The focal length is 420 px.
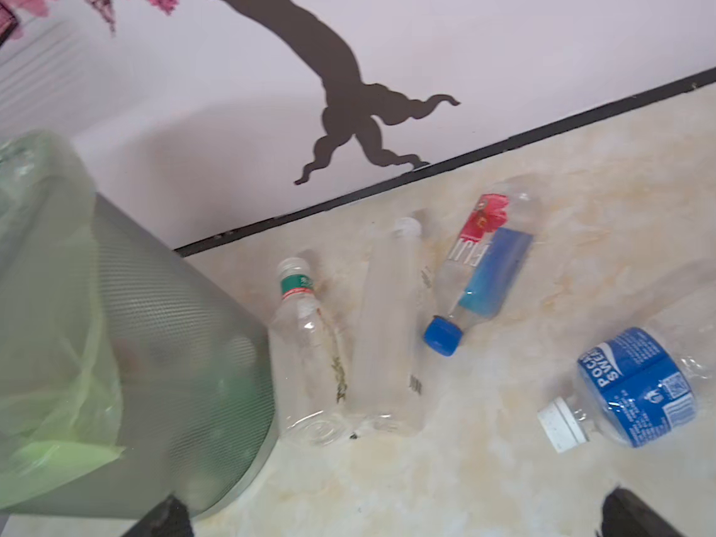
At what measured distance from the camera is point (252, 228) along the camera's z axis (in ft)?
2.29

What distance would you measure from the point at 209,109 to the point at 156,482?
15.86 inches

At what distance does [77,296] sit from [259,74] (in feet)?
1.09

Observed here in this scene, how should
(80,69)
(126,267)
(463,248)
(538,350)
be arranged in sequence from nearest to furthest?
(126,267) < (538,350) < (463,248) < (80,69)

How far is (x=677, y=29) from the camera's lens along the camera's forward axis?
0.41 metres

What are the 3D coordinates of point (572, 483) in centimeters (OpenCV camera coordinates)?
(15.5, 14.4, 29.0)

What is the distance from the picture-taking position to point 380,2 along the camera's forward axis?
17.12 inches

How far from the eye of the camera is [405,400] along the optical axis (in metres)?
0.35

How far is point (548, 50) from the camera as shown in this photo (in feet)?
1.45

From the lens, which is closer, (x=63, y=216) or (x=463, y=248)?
(x=63, y=216)

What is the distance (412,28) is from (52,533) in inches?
27.57

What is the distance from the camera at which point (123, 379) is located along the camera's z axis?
1.021ft

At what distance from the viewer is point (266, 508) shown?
411 millimetres

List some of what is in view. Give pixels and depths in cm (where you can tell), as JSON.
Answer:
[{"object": "green-cap bottle", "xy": [306, 366], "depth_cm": 40.0}, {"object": "tall clear bottle", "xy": [391, 335]}, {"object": "Pocari bottle", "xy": [640, 385], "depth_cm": 24.5}, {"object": "Fiji bottle", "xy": [488, 262], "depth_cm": 36.3}]

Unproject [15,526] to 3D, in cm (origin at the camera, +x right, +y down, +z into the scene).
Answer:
(-44.6, 31.9, 59.5)

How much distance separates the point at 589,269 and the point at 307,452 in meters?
0.31

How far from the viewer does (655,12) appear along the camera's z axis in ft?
1.31
